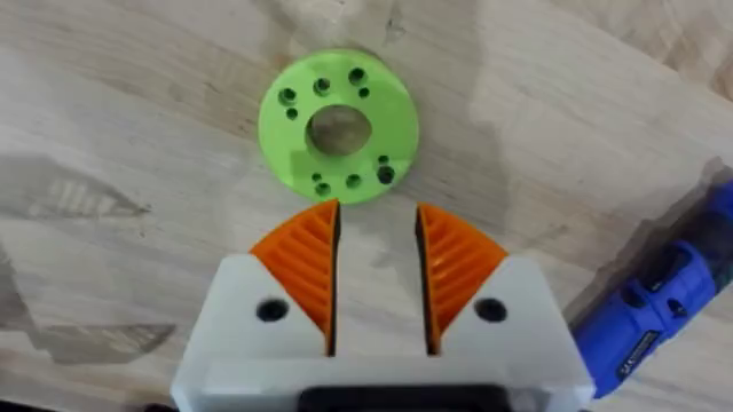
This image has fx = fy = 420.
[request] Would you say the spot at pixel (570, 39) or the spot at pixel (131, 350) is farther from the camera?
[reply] It would be the spot at pixel (131, 350).
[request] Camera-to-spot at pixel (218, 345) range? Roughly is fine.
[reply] The camera is 11cm from the spot at pixel (218, 345).
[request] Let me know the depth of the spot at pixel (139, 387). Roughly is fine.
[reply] Approximately 35cm.
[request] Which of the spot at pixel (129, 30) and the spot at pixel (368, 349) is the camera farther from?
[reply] The spot at pixel (368, 349) is more distant.
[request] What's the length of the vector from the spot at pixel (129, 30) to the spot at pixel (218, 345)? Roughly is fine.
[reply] About 19cm apart.
